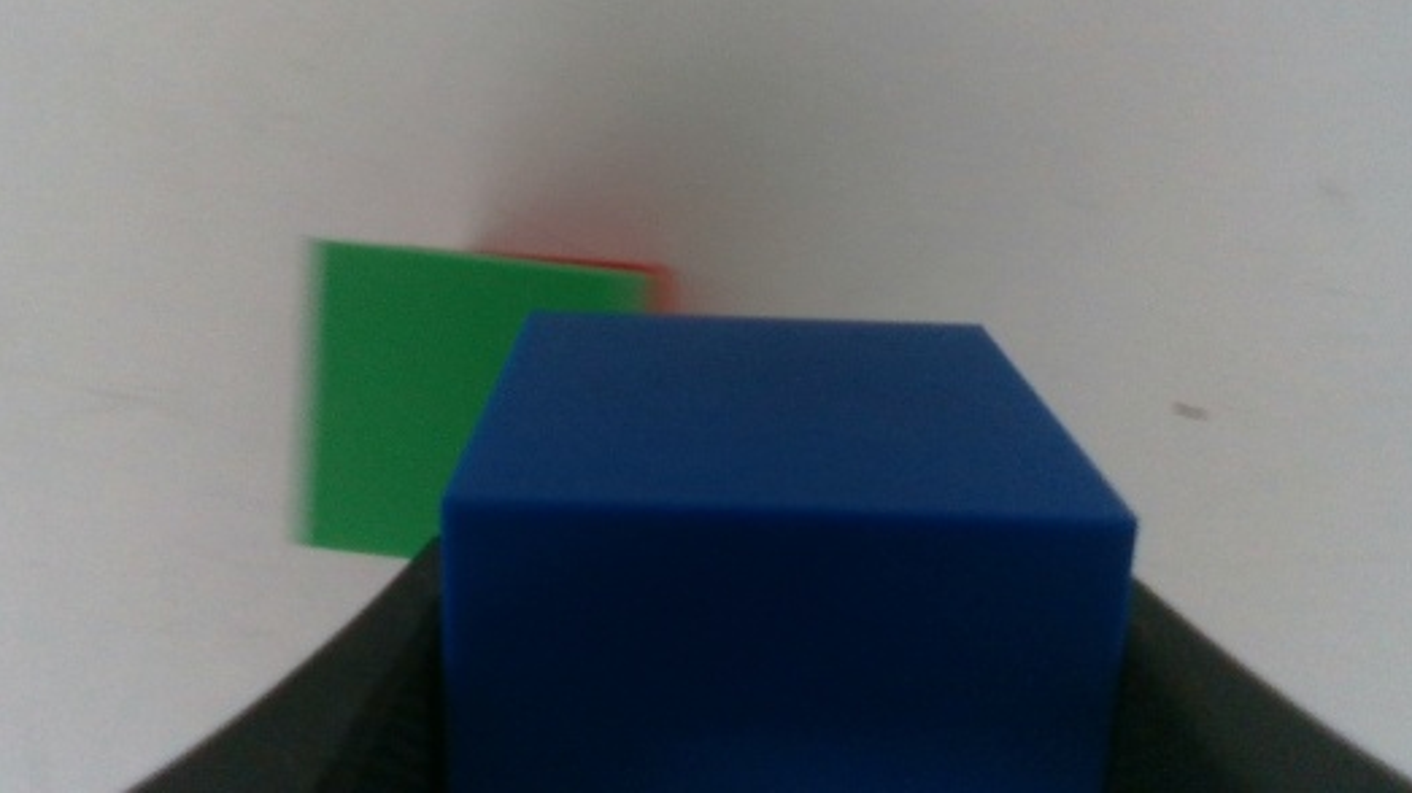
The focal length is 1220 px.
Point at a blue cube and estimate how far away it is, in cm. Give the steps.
Pixel: (786, 524)
Edges: (444, 554), (1129, 554)
Size in pixels = 1129 − 444 = 685 px
Actual size ≈ 5.2 cm
Depth = focal length × actual size ÷ size in pixels = 1220 × 5.2 ÷ 685 = 9.3 cm
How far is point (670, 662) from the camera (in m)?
0.094
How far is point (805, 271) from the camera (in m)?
0.266
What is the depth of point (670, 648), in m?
0.093
